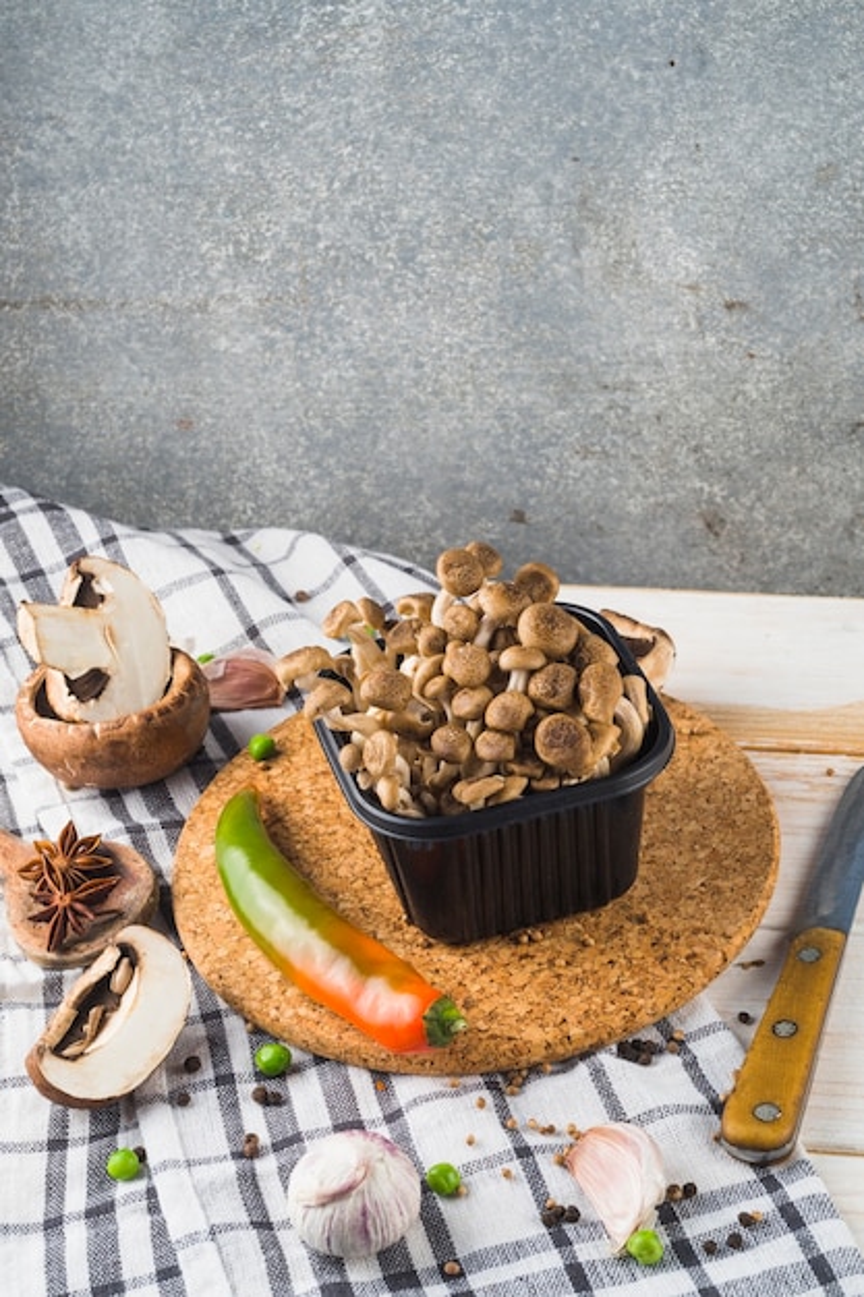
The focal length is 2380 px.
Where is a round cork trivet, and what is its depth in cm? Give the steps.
Location: (500, 972)
Opposite edges: (181, 927), (769, 898)
Apparent size = √((769 − 181)² + (927 − 898)²) = 589 px
Real size ≈ 18.7 cm
Depth = focal length × real size / apparent size = 2380 × 18.7 / 589 = 75.6 cm
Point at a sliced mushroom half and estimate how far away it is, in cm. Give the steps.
Location: (114, 1022)
Opposite edges: (54, 1101), (173, 943)
Apparent size = √((173 − 54)² + (1101 − 943)²) = 198 px
Real size ≈ 5.9 cm
Depth = focal length × real size / apparent size = 2380 × 5.9 / 198 = 70.9 cm
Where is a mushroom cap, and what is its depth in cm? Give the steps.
Location: (121, 736)
Opposite edges: (27, 746), (208, 719)
Apparent size = √((208 − 27)² + (746 − 719)²) = 183 px
Real size ≈ 6.3 cm
Depth = focal length × real size / apparent size = 2380 × 6.3 / 183 = 81.9 cm
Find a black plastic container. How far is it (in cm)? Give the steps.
Location: (519, 838)
Opposite edges: (398, 887), (672, 751)
Apparent size = √((672 − 398)² + (887 − 751)²) = 306 px
Real size ≈ 9.4 cm
Depth = focal length × real size / apparent size = 2380 × 9.4 / 306 = 73.1 cm
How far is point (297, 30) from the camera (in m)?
1.03
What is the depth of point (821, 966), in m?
0.72
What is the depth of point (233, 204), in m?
1.07
